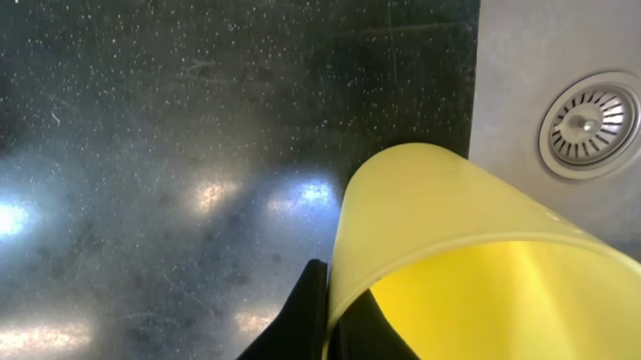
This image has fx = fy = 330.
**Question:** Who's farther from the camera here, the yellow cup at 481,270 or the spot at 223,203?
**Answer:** spot at 223,203

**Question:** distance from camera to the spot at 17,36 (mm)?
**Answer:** 118

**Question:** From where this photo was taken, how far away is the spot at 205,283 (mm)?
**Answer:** 159

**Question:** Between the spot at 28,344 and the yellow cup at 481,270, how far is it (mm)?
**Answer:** 223

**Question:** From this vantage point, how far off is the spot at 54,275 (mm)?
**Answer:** 152

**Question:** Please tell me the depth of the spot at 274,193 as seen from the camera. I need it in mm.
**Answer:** 142

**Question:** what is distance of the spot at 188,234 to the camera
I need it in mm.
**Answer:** 149

